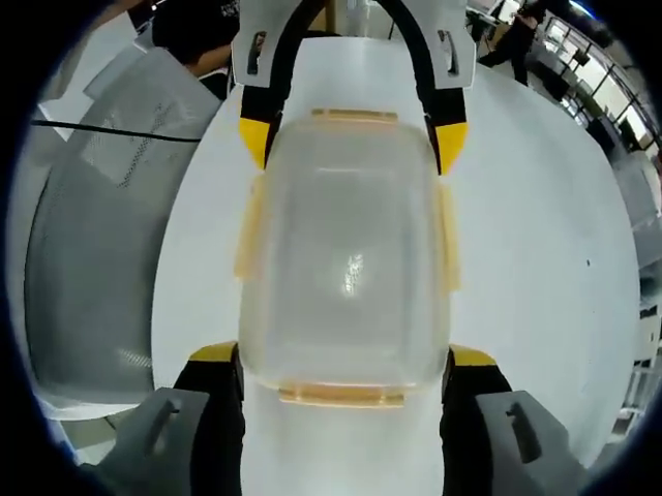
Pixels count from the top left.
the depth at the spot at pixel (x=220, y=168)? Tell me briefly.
I'd say 0.213 m.

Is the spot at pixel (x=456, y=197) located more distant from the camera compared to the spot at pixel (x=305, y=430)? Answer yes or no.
yes

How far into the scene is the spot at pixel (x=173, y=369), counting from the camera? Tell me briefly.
I'd say 0.154 m.

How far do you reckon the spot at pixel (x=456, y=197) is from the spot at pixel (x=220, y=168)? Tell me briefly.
It's about 0.259 m.

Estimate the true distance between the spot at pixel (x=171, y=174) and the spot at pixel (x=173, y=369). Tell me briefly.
Straight line: 0.242 m.

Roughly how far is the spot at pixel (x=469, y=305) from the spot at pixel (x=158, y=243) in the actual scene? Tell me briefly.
Roughly 0.350 m.

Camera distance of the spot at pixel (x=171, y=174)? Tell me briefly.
Roughly 0.217 m from the viewpoint.

